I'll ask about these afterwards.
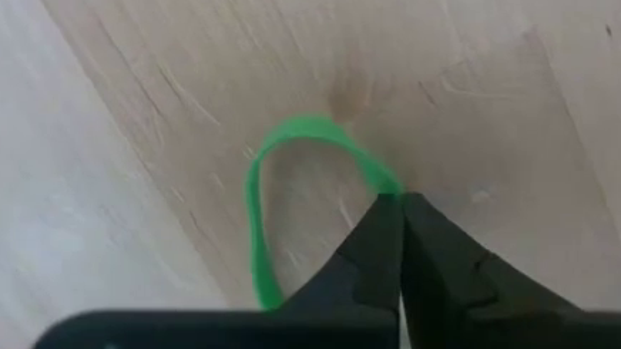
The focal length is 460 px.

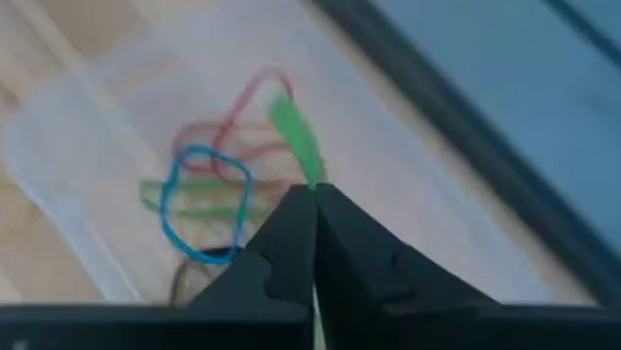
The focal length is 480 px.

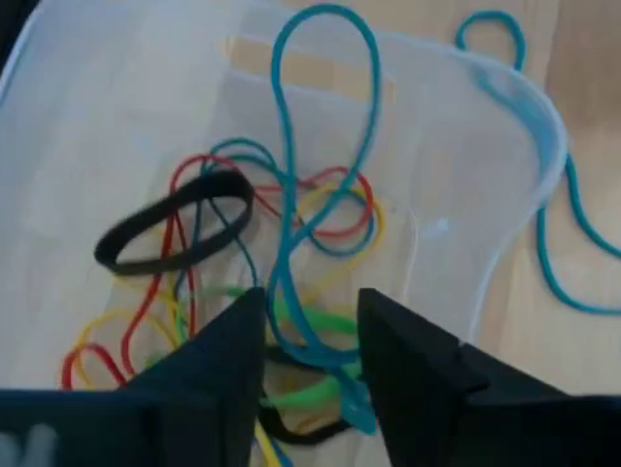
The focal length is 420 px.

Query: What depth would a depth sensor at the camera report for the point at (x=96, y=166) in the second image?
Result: about 24.8 cm
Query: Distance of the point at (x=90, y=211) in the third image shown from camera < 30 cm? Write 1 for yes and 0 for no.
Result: 1
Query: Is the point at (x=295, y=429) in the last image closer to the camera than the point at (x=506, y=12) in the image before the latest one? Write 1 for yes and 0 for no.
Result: 1
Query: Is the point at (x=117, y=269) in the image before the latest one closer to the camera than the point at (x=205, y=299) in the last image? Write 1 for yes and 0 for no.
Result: 0
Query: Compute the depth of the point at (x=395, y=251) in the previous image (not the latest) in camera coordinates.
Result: about 7.8 cm
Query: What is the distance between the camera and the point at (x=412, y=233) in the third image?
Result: about 17.6 cm
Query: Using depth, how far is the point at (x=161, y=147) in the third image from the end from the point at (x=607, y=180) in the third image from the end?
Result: about 9.7 cm
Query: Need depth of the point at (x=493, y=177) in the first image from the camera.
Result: about 9.7 cm
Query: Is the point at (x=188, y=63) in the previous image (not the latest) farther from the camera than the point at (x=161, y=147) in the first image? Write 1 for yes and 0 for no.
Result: 1
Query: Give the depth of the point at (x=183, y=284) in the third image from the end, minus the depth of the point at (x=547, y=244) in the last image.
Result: -6.1 cm
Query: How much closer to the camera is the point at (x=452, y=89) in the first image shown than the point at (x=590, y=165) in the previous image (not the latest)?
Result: 23.8 cm
